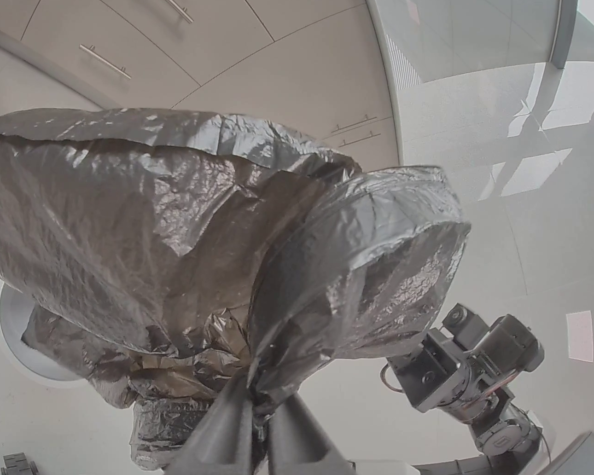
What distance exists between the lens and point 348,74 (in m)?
0.56

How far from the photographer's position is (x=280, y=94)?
0.60 meters

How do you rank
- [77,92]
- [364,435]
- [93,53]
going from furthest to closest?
[364,435]
[77,92]
[93,53]

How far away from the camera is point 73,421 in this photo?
11.91 inches

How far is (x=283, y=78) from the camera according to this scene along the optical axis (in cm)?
55.1

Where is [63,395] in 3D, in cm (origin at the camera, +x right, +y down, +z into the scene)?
(-51.2, 36.3, 30.7)

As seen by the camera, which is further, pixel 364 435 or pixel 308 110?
pixel 364 435

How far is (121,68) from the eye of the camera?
1.374ft

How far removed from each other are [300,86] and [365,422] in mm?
1201

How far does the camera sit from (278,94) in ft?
1.97

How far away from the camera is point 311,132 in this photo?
0.75 meters

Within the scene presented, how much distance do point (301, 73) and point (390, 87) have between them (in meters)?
0.25

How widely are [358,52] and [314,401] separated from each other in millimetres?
1242

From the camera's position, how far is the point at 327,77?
1.837 feet

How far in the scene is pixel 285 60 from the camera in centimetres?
50.5

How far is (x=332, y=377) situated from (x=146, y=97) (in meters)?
1.22

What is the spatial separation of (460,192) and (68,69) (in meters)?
1.43

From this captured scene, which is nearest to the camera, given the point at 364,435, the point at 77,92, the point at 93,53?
the point at 93,53

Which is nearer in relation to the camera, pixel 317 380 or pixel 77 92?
pixel 77 92

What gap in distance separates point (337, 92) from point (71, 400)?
104.1 centimetres

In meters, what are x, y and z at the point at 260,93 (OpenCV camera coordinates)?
(-0.086, -0.391, 0.588)

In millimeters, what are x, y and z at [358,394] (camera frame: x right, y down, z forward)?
(271, 633, 866)

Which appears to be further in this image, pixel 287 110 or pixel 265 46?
pixel 287 110
